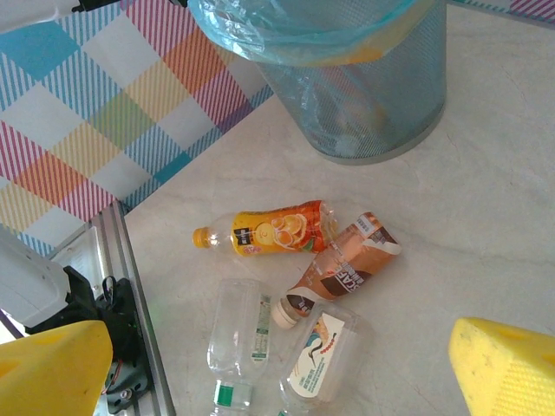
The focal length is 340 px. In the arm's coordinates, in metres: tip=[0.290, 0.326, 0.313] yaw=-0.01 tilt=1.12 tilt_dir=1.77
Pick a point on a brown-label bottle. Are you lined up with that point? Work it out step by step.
Brown-label bottle: at (347, 269)
Spot straight below the gripper: below the picture
Gap right in the picture ≈ -0.024 m
Gap up in the picture ≈ 0.132 m
Picture right, in the arm's axes = (cos(yaw), sin(yaw)) = (cos(-0.01), sin(-0.01)) = (1.000, -0.010)
Picture up, in the arm's axes = (-sin(yaw), cos(yaw)) = (0.010, 1.000)
Move = gap right · picture right + gap up · picture up = -0.024 · (1.000, -0.010) + 0.132 · (0.010, 1.000) = (-0.023, 0.132) m
Goal = tip + move = (0.290, 0.326) + (-0.023, 0.132) = (0.267, 0.458) m
Length of the move = √((-0.023)² + 0.132²) = 0.134 m
Lined up (within 0.02 m)? 0.134 ≥ 0.02, so no
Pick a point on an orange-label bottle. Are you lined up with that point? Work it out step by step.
Orange-label bottle: at (270, 229)
Spot straight below the gripper: below the picture
Gap right in the picture ≈ -0.111 m
Gap up in the picture ≈ 0.202 m
Picture right, in the arm's axes = (cos(yaw), sin(yaw)) = (cos(-0.01), sin(-0.01)) = (1.000, -0.010)
Picture up, in the arm's axes = (-sin(yaw), cos(yaw)) = (0.010, 1.000)
Move = gap right · picture right + gap up · picture up = -0.111 · (1.000, -0.010) + 0.202 · (0.010, 1.000) = (-0.109, 0.203) m
Goal = tip + move = (0.290, 0.326) + (-0.109, 0.203) = (0.181, 0.529) m
Length of the move = √((-0.109)² + 0.203²) = 0.230 m
Lined up (within 0.02 m)? 0.230 ≥ 0.02, so no
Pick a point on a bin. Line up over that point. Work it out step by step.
Bin: at (364, 96)
Spot straight below the gripper: below the picture
Gap right in the picture ≈ 0.036 m
Gap up in the picture ≈ 0.289 m
Picture right, in the arm's axes = (cos(yaw), sin(yaw)) = (cos(-0.01), sin(-0.01)) = (1.000, -0.010)
Picture up, in the arm's axes = (-sin(yaw), cos(yaw)) = (0.010, 1.000)
Move = gap right · picture right + gap up · picture up = 0.036 · (1.000, -0.010) + 0.289 · (0.010, 1.000) = (0.039, 0.289) m
Goal = tip + move = (0.290, 0.326) + (0.039, 0.289) = (0.329, 0.615) m
Length of the move = √(0.039² + 0.289²) = 0.292 m
Already lined up (within 0.02 m)? 0.292 ≥ 0.02, so no
